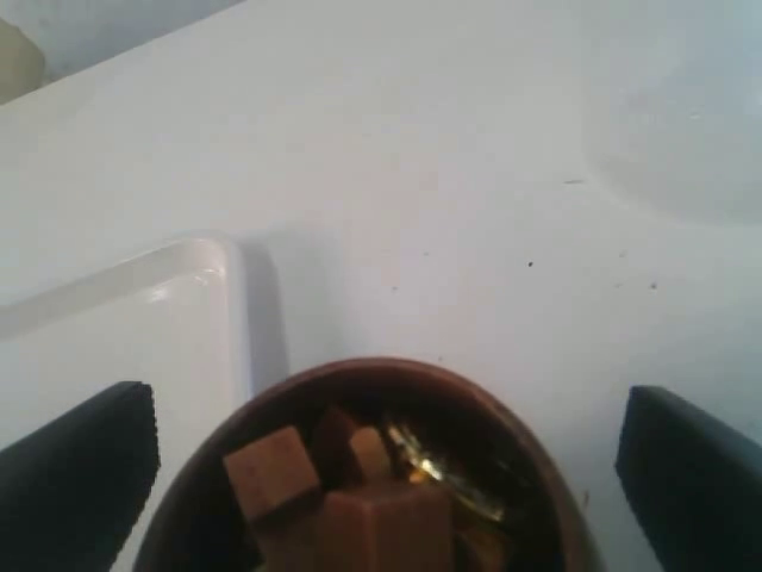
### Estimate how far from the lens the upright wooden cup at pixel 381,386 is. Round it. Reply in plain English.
The depth is 10 centimetres.

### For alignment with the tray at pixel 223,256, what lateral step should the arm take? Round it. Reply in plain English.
It's 7 centimetres left.

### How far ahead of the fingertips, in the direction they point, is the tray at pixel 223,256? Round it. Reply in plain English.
Around 13 centimetres to go.

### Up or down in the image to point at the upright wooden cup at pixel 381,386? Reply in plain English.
Head up to aim at the upright wooden cup at pixel 381,386.

